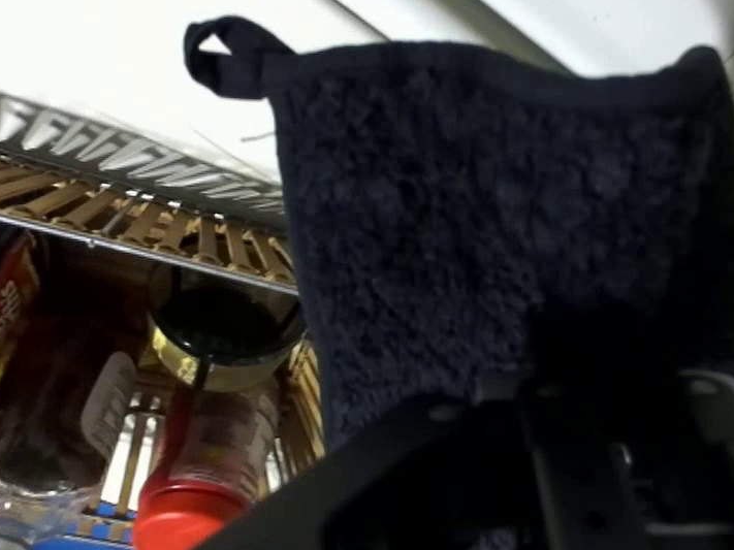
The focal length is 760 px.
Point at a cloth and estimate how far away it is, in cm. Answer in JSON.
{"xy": [513, 193], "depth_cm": 14.1}
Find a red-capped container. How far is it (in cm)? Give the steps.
Position in the image: (201, 487)
Edge pixels: (161, 455), (258, 486)
Span in pixels = √((258 - 161)² + (486 - 455)²) = 102 px
True span ≈ 6.2 cm
Distance = focal length × true span / span in pixels = 760 × 6.2 / 102 = 46.2 cm
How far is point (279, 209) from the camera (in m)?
0.460
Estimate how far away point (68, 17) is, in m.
0.373
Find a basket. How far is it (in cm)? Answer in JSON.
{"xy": [8, 160], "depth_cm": 41.7}
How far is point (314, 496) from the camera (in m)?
0.100
